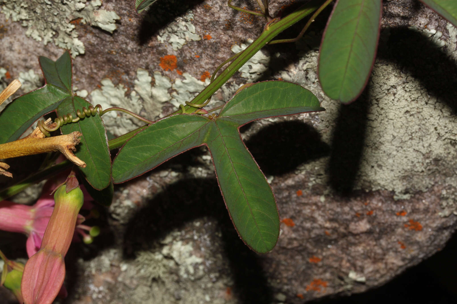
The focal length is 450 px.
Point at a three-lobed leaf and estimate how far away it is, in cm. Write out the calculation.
Position in the image: (224, 154)
Opposite edges: (116, 156), (322, 108)
Span in the image = √((322 − 116)² + (156 − 108)²) = 212 px
Physical span ≈ 7.1 cm
Distance = focal length × physical span / span in the image = 450 × 7.1 / 212 = 15.1 cm
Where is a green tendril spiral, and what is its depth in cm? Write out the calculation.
Position in the image: (68, 119)
Opposite edges: (40, 129), (101, 107)
Span in the image = √((101 − 40)² + (129 − 107)²) = 65 px
Physical span ≈ 2.2 cm
Distance = focal length × physical span / span in the image = 450 × 2.2 / 65 = 15.2 cm
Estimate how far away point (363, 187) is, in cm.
23.2
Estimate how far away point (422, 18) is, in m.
0.178
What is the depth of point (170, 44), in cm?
20.1
